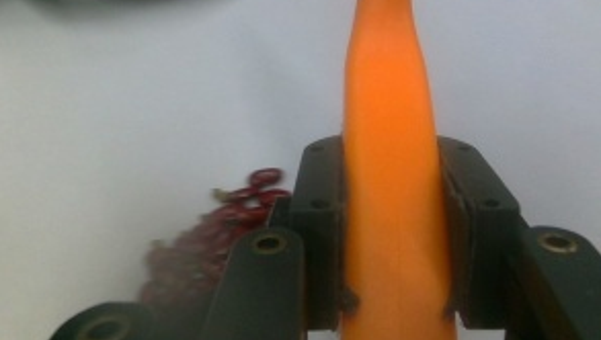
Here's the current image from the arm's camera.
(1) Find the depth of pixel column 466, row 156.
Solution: 89 mm.
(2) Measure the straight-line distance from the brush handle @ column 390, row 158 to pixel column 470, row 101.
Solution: 157 mm.
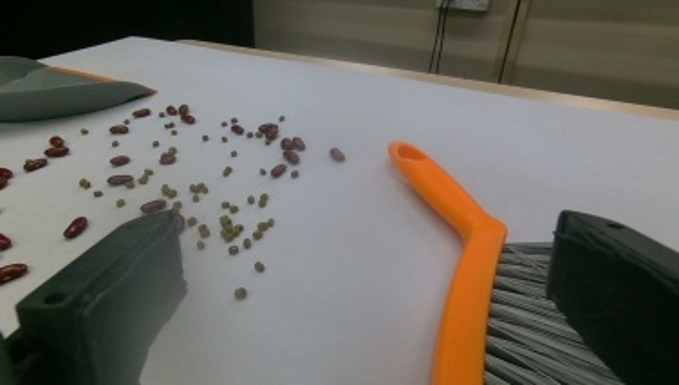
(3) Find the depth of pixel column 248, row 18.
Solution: 1409 mm.
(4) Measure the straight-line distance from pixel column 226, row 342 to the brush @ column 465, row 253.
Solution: 110 mm.
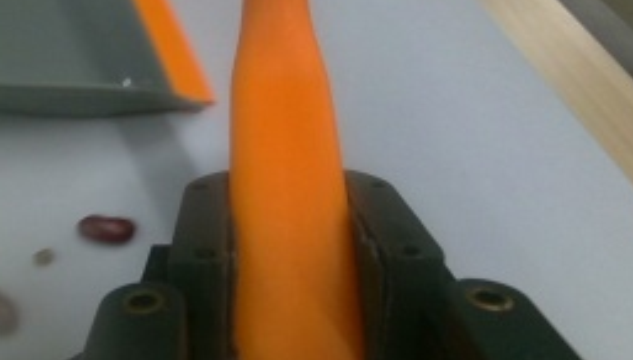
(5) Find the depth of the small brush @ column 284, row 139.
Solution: 89 mm.
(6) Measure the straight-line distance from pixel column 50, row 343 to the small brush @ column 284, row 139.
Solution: 89 mm.
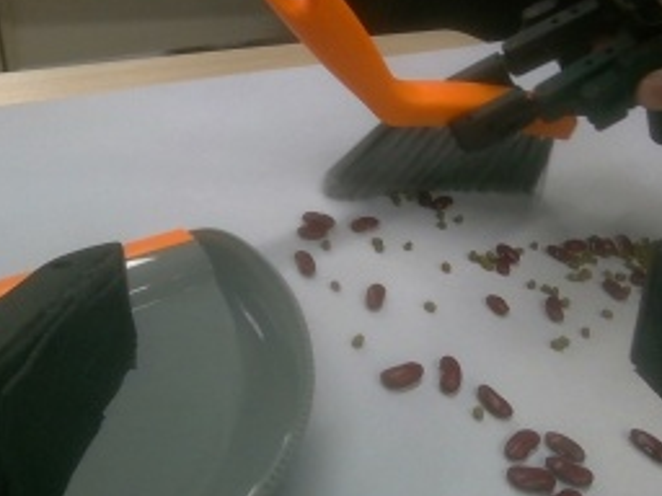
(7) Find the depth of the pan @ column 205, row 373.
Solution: 207 mm.
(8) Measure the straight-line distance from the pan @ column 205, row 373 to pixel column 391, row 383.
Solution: 70 mm.
